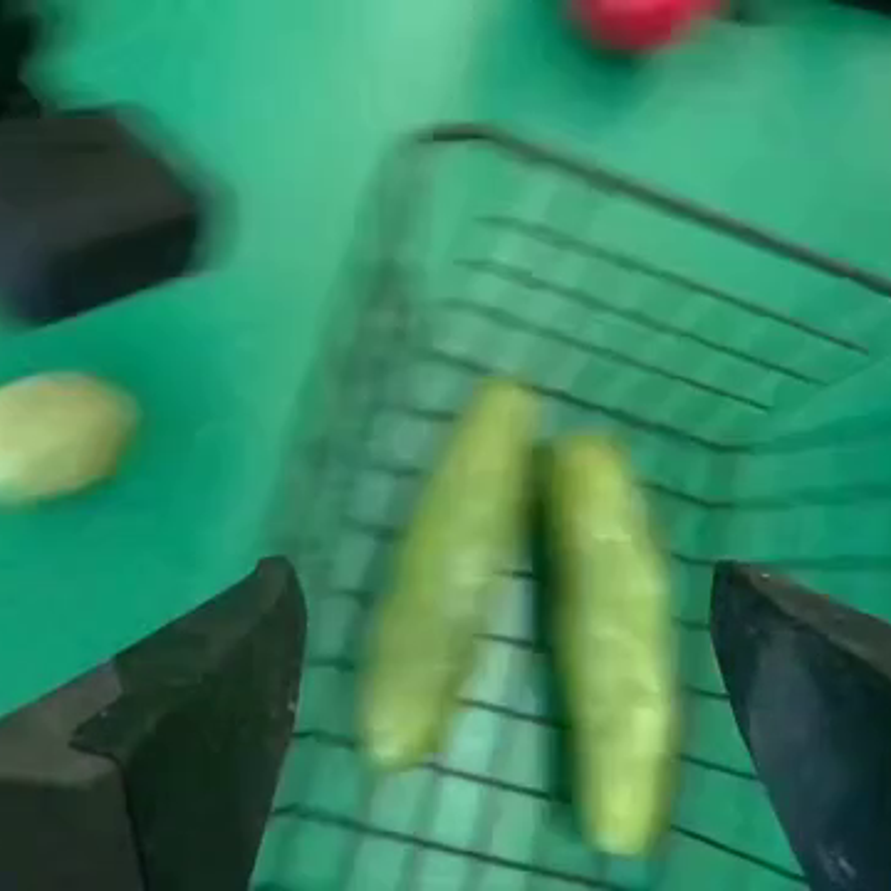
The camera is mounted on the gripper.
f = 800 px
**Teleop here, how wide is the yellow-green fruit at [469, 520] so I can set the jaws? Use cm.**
4.0 centimeters

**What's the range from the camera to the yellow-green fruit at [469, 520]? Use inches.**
12.1 inches

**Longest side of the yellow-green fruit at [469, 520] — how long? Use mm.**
158 millimeters

